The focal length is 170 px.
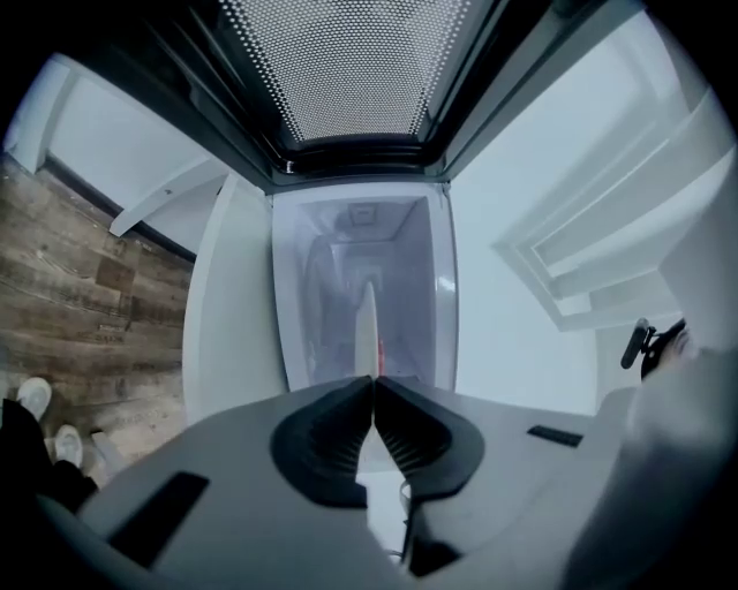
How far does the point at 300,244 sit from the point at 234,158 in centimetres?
12.3

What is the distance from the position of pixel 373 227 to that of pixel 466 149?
0.920 ft

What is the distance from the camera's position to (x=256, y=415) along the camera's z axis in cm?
5.3

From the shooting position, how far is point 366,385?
0.326 ft

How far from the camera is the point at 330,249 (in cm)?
40.7

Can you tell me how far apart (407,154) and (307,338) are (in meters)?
0.240

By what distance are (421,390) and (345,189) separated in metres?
0.214

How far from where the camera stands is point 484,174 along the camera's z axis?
369 millimetres

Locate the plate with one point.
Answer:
[364,327]

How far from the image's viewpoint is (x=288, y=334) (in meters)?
0.195

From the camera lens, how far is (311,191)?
188 millimetres

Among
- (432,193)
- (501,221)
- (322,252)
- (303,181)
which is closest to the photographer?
(303,181)

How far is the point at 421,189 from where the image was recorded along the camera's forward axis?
0.200 meters

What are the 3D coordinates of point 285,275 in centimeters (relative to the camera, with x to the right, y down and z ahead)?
(-10.4, -1.9, 19.4)

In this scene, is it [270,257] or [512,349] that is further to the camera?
[512,349]

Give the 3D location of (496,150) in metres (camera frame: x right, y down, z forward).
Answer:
(0.290, -0.333, 0.290)

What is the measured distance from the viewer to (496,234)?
2.115 ft

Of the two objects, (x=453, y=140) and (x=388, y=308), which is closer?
(x=453, y=140)
